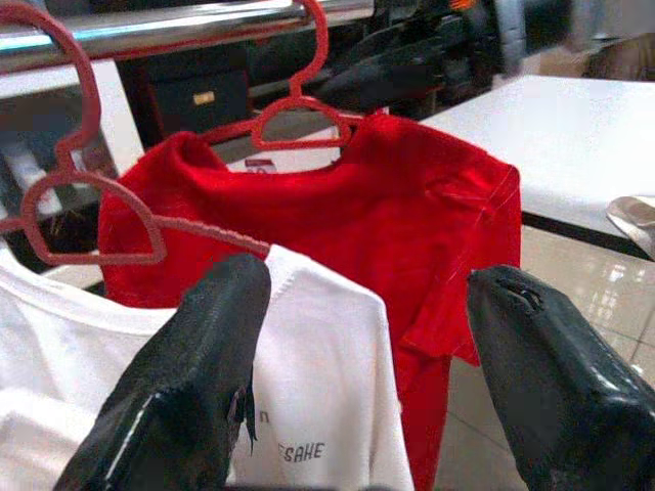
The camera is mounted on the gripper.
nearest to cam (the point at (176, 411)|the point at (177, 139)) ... point at (176, 411)
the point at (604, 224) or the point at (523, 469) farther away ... point at (604, 224)
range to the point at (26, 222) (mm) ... 220
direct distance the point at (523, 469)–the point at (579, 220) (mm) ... 406
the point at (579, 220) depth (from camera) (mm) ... 411
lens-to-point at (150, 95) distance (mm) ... 851
